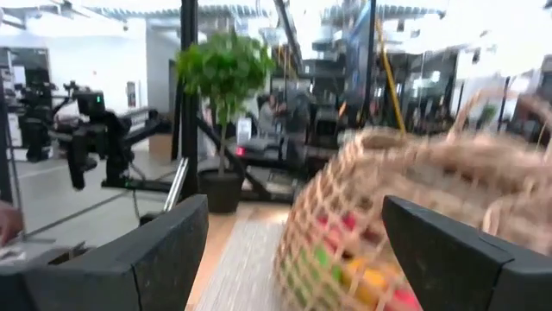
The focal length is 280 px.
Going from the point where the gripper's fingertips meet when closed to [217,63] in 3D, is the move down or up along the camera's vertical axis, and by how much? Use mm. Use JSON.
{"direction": "up", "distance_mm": 212}

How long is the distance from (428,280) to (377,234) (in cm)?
17.8

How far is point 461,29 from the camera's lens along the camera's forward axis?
15.457 feet

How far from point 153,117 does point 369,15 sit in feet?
2.823

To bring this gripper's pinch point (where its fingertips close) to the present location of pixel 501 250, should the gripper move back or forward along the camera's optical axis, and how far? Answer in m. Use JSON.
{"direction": "back", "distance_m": 0.045}

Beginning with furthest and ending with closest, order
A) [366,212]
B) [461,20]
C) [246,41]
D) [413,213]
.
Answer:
[461,20] → [246,41] → [366,212] → [413,213]

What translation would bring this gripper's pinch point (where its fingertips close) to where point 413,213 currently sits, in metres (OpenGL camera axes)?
(0.034, 0.000, 0.021)

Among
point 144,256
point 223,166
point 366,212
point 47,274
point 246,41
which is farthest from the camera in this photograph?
point 223,166

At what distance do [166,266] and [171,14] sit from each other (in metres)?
5.653

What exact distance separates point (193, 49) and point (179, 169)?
0.311 metres

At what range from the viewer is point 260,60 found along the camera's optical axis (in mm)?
604

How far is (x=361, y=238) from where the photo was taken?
259 mm

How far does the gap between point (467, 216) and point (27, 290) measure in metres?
0.244

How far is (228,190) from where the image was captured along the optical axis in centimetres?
66.2

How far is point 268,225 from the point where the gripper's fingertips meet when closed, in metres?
0.539

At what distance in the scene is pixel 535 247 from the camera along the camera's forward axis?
0.190 meters

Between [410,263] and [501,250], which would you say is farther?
[410,263]

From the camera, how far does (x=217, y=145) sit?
2.462ft

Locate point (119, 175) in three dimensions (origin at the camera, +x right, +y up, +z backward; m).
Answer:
(-0.457, -0.056, -0.824)

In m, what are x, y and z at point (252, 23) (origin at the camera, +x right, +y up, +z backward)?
(-0.373, 2.298, -4.821)

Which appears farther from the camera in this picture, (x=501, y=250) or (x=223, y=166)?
(x=223, y=166)

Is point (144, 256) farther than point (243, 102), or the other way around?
point (243, 102)

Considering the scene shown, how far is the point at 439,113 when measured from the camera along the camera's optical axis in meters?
4.968

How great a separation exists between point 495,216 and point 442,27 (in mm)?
5793

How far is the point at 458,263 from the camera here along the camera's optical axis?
0.071 metres

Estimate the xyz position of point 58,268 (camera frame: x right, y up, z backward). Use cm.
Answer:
(-3.1, -1.6, -4.0)

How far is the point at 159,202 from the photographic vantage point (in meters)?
0.775
